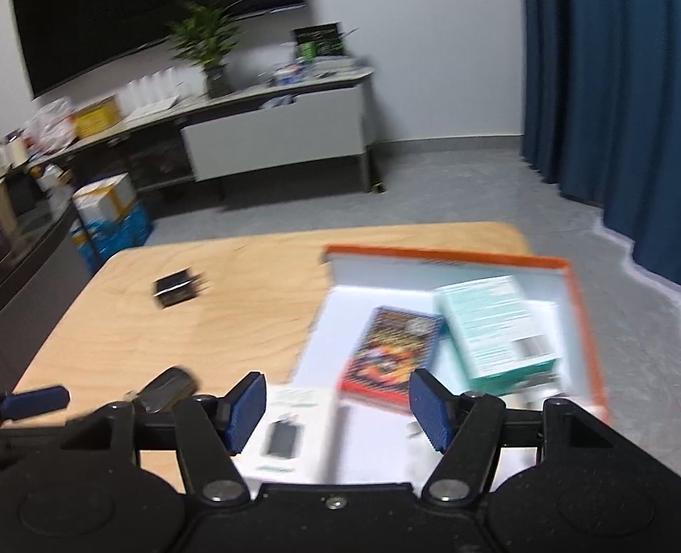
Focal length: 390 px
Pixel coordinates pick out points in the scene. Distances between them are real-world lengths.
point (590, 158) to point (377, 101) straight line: 0.91 metres
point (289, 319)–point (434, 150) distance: 1.53 metres
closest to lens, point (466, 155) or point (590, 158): Point (590, 158)
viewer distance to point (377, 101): 1.55 metres
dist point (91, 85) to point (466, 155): 1.79 metres
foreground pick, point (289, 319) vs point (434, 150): Point (289, 319)
